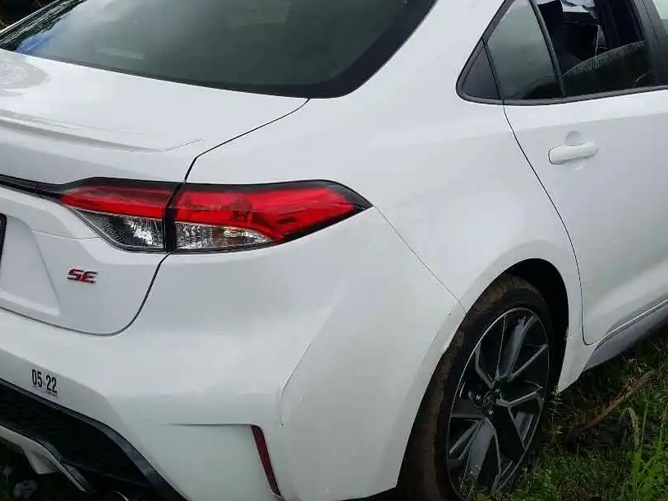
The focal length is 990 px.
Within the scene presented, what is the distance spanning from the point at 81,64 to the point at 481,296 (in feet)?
3.99

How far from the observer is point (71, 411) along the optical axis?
2.14 meters

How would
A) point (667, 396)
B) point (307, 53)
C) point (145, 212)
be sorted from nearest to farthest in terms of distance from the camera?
1. point (145, 212)
2. point (307, 53)
3. point (667, 396)

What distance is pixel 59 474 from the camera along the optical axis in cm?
237

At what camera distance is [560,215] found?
2741 mm

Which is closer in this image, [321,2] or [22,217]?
[22,217]

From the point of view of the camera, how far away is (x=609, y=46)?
3.18 metres

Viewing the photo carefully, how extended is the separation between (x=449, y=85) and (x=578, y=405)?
1.46 metres

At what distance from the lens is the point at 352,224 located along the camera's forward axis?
2165 millimetres

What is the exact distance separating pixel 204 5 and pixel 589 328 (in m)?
1.50

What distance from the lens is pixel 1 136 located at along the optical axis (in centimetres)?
221

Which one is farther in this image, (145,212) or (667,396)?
(667,396)

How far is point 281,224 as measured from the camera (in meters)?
2.08

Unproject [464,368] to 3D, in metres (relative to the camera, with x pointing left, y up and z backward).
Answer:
(-0.33, -0.30, -2.52)

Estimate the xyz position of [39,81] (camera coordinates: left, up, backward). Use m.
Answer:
(0.75, 0.43, -2.49)

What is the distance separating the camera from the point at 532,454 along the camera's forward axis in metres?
3.08

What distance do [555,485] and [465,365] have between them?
66 cm

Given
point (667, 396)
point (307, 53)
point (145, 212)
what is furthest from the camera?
point (667, 396)

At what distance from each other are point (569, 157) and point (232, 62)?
979 millimetres

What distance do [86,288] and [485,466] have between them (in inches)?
50.5

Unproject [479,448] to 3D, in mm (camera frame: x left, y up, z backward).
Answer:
(-397, -541, -2739)

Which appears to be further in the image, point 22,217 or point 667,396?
point 667,396

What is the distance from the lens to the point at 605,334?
3.10m
